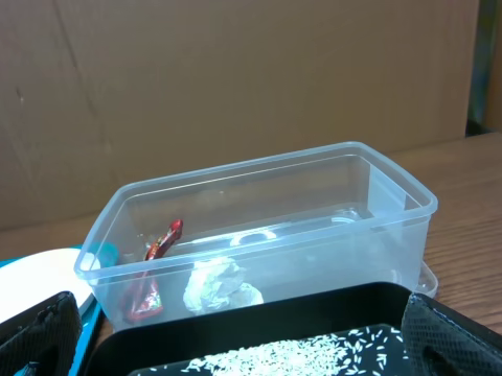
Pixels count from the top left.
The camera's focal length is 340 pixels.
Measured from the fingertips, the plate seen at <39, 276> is 18 inches away.
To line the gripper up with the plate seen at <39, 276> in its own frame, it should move 11 inches to the left and 9 inches down.
